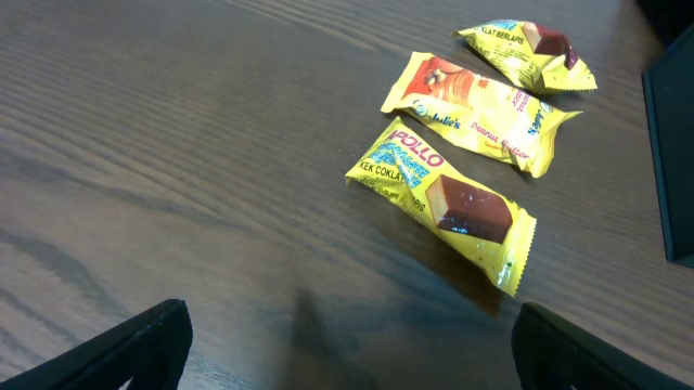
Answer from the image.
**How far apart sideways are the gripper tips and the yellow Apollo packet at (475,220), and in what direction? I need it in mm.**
right by 67

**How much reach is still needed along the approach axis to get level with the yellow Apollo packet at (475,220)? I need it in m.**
0.091

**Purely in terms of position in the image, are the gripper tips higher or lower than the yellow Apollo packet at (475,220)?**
lower

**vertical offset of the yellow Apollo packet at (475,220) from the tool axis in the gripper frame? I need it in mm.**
down by 22

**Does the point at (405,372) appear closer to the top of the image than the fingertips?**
no

